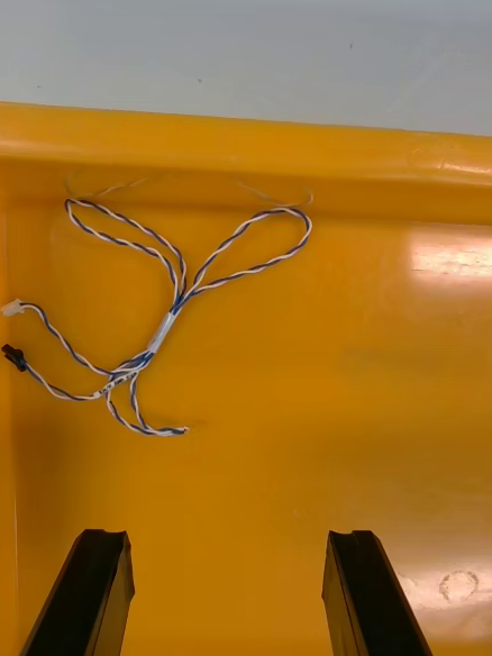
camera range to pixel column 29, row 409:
20.1 centimetres.
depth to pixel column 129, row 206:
18.9 centimetres.
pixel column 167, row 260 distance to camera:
19.1 centimetres.
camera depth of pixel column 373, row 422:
21.5 centimetres.
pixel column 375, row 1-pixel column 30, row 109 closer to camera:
Pixel column 30, row 109.
